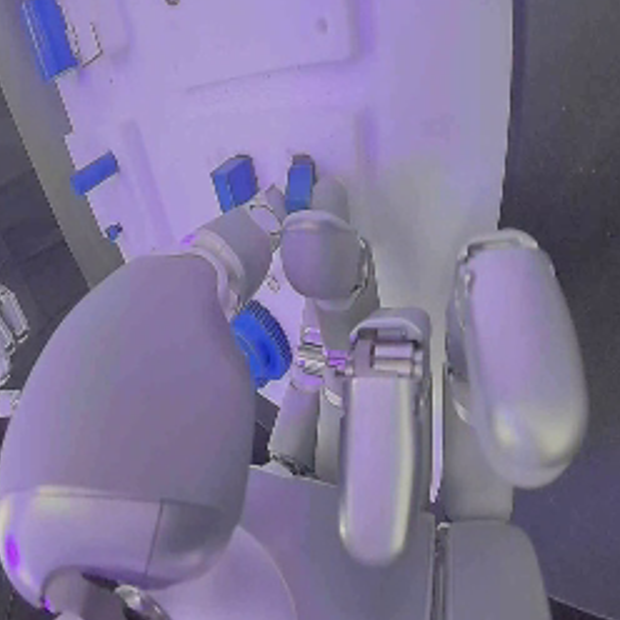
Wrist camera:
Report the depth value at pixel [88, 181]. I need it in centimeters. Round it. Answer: 21 centimeters.
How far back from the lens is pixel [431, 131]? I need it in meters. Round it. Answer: 0.11 meters.
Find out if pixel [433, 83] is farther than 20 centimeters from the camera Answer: No.
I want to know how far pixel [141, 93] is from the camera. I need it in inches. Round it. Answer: 7 inches.
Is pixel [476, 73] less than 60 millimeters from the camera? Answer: No.
